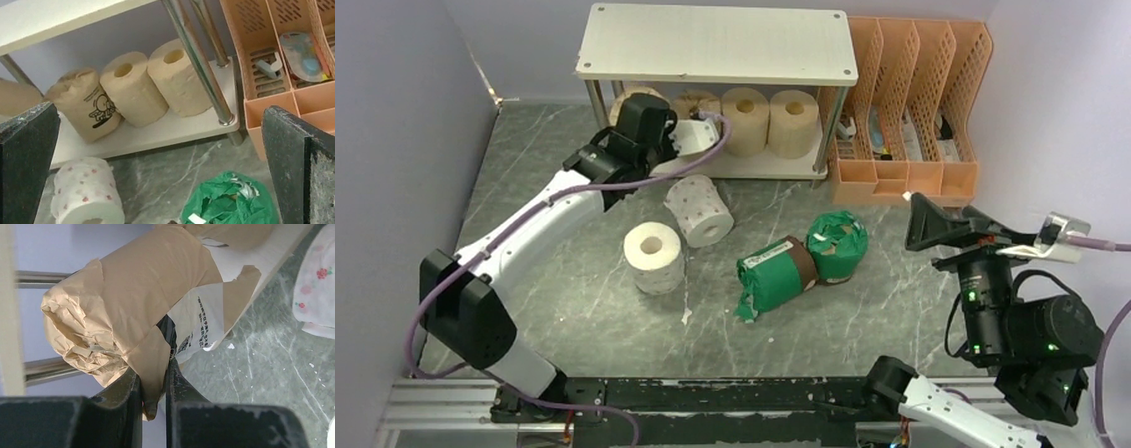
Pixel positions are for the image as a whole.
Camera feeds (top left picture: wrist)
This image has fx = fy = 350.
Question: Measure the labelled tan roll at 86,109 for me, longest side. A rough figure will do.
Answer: 150 millimeters

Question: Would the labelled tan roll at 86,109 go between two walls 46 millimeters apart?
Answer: no

